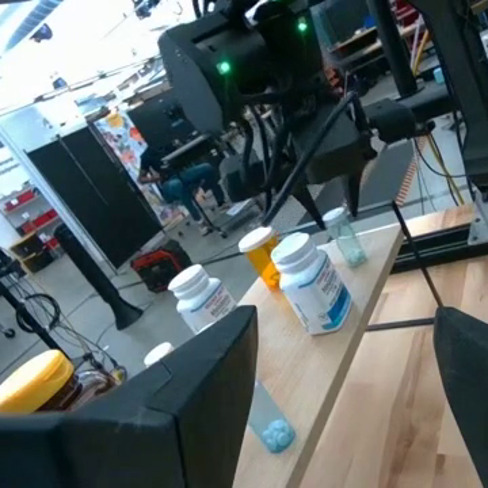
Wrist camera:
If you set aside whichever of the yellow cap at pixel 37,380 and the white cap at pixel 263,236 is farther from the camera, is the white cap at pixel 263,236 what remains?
no
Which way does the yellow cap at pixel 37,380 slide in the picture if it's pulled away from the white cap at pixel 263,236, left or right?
left
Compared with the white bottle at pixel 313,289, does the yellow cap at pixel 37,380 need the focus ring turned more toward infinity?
no
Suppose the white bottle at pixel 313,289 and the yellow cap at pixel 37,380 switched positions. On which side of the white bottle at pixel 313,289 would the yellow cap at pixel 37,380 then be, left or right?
right
